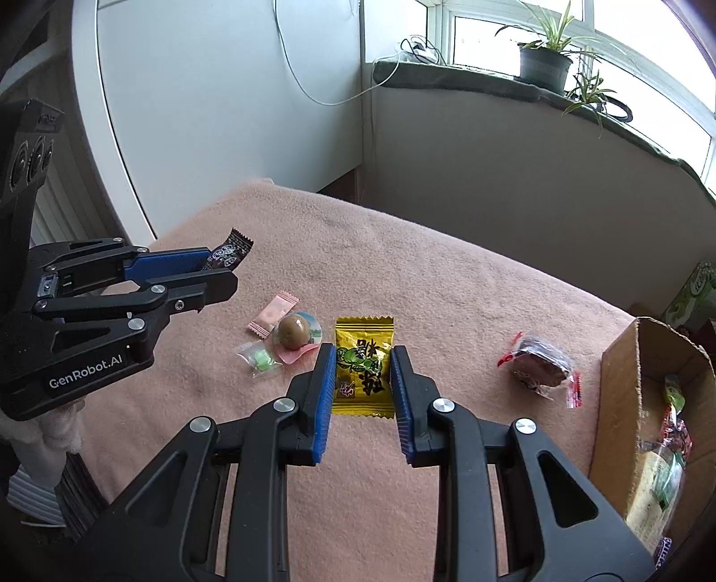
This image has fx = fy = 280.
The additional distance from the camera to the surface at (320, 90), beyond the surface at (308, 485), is 368 millimetres.
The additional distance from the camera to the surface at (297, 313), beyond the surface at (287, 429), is 160 millimetres.
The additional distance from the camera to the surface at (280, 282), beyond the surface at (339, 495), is 131 millimetres.
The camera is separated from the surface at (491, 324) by 221 millimetres.
